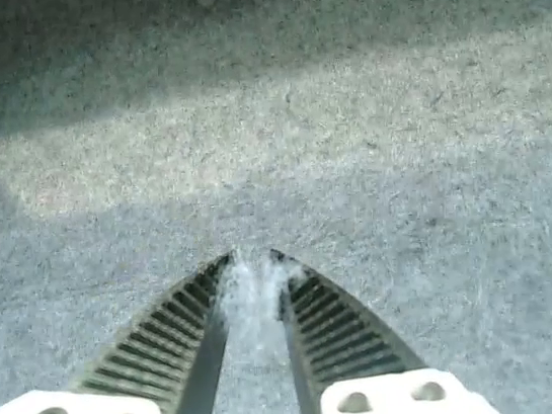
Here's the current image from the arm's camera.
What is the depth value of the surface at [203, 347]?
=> 10.0cm.
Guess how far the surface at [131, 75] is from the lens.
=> 34.9cm.
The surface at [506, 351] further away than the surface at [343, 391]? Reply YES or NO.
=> YES.
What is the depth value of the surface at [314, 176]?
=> 32.5cm.
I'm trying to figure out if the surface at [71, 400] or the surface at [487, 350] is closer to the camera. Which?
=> The surface at [71, 400].
